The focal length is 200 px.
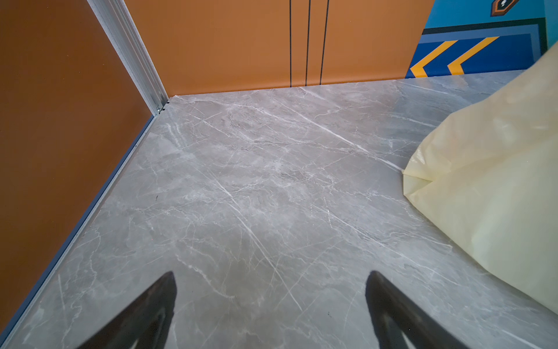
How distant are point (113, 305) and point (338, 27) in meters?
0.55

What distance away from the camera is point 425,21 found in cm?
39.8

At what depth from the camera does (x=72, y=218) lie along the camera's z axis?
0.940 ft

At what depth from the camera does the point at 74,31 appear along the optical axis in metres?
0.32

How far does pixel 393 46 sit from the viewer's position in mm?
429

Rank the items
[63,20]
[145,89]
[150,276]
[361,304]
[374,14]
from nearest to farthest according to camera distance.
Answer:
1. [361,304]
2. [150,276]
3. [63,20]
4. [374,14]
5. [145,89]

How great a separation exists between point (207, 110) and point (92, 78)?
0.639ft

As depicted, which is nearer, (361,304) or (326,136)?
(361,304)

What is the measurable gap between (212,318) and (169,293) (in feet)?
0.42

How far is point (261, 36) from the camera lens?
41.7 cm

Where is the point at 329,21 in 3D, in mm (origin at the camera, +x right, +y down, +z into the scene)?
(118, -285, 398)

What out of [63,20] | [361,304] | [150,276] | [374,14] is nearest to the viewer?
[361,304]

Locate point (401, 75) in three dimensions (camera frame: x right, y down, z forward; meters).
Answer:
(0.312, -0.216, 0.471)

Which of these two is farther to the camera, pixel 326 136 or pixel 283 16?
pixel 283 16

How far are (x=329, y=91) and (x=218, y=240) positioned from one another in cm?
36.4

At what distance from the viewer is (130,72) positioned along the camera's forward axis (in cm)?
42.9

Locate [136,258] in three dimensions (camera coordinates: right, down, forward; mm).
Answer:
(-157, 95, 227)

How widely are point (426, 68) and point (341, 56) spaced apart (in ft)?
0.68

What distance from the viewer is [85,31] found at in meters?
0.34

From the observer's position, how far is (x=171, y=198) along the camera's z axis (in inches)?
10.92

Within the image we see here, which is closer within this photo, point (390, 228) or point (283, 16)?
point (390, 228)

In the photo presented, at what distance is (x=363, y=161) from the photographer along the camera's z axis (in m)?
0.29

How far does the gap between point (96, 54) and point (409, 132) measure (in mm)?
565
